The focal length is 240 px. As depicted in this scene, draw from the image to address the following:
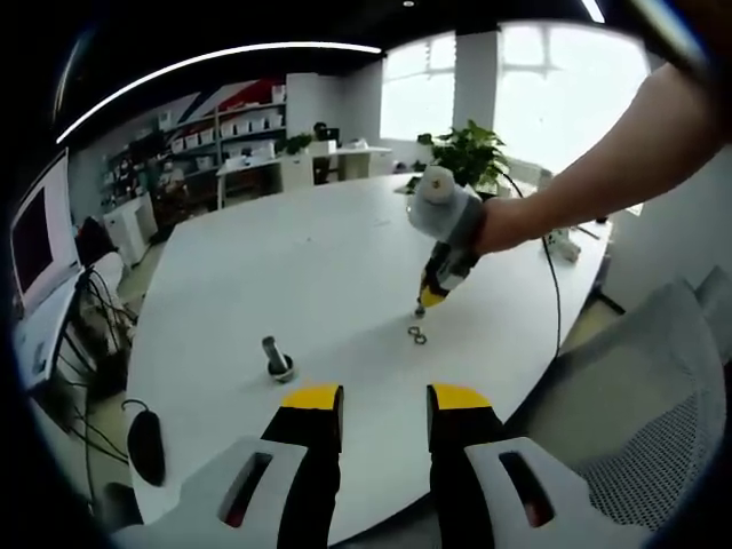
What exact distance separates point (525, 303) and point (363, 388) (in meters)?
0.351

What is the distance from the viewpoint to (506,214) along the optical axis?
0.234m

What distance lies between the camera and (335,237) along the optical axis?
63.6cm

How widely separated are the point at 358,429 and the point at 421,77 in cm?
390.5

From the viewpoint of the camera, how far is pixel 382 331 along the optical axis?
0.366m

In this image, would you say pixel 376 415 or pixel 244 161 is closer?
pixel 376 415

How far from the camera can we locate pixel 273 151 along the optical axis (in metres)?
2.636

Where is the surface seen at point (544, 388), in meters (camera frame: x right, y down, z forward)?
(0.237, 0.155, 0.266)

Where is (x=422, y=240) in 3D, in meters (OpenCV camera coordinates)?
(0.111, -0.106, 0.629)

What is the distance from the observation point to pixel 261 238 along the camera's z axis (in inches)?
24.97

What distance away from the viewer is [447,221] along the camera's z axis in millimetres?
246

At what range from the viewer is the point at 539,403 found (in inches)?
9.83

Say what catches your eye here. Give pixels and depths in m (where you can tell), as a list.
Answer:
- stud (276, 360): 0.267 m
- cable (556, 285)
- black mouse (146, 450)
- potted plant (472, 146): 0.824 m
- round white table (310, 263): 0.523 m
- grey mesh chair (641, 412)

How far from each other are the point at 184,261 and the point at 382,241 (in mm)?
578

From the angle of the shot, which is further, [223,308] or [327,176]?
[327,176]

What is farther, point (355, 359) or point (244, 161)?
point (244, 161)

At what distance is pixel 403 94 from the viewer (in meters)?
2.943

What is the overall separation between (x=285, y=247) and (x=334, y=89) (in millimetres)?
5276
